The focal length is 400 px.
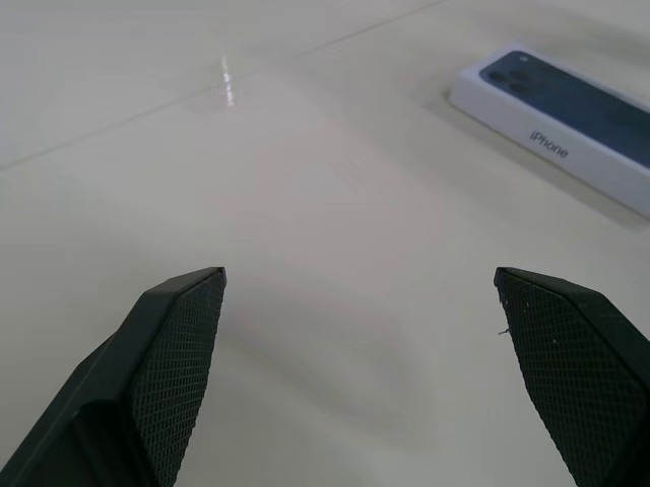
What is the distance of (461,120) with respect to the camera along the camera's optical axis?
29.8 cm

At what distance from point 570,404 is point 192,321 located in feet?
0.238

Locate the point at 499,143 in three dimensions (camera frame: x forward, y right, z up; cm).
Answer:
(28.8, 12.6, 7.5)

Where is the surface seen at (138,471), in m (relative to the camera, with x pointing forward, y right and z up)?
(0.061, -0.029, -0.035)

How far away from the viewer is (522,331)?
3.53 inches

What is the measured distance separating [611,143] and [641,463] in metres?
0.272

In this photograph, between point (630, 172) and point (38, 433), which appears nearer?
point (38, 433)

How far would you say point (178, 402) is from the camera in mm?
71

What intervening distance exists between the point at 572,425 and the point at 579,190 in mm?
247

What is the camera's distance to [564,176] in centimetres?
27.7

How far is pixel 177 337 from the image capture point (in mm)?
71

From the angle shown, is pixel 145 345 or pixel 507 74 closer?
pixel 145 345

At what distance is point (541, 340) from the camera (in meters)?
0.081

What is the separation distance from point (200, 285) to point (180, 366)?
0.060ft

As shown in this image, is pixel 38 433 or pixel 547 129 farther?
pixel 547 129

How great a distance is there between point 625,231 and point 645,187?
3.3 cm

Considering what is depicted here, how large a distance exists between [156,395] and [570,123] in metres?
0.306

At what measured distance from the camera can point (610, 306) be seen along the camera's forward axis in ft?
0.234

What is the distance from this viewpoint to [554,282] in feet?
0.273

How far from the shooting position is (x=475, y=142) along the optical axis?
0.284 metres

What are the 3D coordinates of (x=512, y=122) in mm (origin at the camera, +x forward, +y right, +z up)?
(287, 136, 90)
